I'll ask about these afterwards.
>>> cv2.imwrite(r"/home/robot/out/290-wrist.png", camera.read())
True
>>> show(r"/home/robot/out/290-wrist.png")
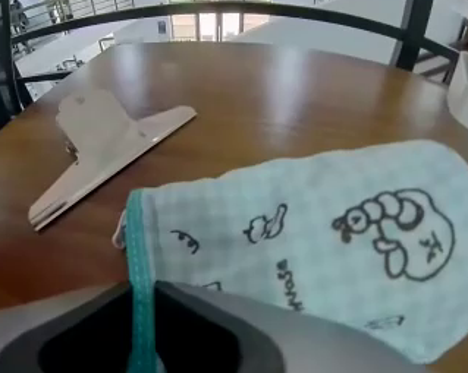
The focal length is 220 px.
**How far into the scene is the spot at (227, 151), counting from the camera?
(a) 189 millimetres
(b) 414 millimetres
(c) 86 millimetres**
a

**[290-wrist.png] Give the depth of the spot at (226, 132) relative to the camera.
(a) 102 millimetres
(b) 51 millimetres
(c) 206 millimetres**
c

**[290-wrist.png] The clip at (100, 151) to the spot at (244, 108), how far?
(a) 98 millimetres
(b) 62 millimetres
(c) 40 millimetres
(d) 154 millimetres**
d

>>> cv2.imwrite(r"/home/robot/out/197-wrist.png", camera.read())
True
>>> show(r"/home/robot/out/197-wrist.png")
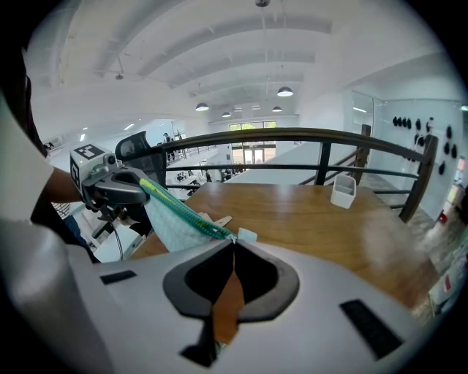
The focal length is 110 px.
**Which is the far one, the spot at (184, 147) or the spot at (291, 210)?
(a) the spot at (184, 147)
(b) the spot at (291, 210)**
a

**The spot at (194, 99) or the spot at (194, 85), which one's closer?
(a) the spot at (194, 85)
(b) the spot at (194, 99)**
a

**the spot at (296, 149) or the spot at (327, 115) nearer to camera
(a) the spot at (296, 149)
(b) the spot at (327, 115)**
a

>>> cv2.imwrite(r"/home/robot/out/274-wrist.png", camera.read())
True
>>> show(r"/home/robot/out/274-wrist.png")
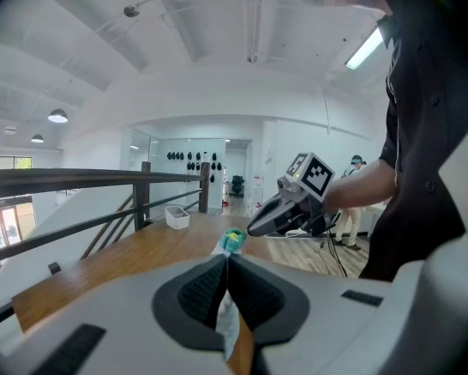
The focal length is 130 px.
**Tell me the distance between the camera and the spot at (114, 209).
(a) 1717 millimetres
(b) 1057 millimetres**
a

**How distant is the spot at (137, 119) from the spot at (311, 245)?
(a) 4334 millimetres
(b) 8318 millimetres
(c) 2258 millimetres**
a

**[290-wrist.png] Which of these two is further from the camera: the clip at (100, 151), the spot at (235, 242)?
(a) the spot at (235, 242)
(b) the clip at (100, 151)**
b

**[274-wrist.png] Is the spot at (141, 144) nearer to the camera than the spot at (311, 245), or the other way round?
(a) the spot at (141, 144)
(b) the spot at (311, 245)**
b

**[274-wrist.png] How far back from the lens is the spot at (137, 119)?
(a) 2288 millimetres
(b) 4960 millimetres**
a

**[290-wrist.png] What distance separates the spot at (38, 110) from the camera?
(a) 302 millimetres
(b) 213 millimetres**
b

